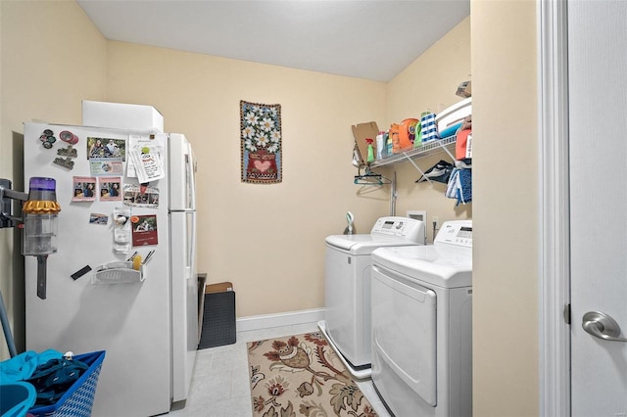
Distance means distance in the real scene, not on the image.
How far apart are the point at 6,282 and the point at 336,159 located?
250 centimetres

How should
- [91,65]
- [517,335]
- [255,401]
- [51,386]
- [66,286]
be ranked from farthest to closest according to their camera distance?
[91,65]
[255,401]
[66,286]
[51,386]
[517,335]

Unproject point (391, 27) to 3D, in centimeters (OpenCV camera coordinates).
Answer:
(63, -147, 205)

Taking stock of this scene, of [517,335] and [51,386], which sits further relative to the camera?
[51,386]

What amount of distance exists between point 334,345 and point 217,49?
2.83 meters

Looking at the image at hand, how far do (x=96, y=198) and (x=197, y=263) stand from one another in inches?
46.7

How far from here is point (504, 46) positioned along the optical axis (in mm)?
810

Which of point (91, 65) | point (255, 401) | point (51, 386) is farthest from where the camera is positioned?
point (91, 65)

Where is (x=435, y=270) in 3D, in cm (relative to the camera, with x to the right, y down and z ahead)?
(53, 27, 110)

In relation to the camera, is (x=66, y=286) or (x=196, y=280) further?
(x=196, y=280)

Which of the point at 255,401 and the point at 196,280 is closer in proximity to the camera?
the point at 255,401

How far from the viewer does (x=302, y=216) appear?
266cm

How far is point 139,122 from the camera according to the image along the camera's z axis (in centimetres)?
163

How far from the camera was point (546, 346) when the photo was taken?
700mm

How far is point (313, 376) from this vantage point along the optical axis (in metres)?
1.79

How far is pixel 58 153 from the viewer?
1.26m

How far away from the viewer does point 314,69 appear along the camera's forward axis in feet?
8.76

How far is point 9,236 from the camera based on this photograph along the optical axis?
1234mm

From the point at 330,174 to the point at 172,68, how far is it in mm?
1798

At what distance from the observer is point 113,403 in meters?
1.36

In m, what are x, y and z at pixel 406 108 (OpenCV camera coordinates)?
(0.95, -1.03, 2.59)

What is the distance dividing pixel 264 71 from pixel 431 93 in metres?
1.62

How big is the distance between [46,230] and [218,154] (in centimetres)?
143
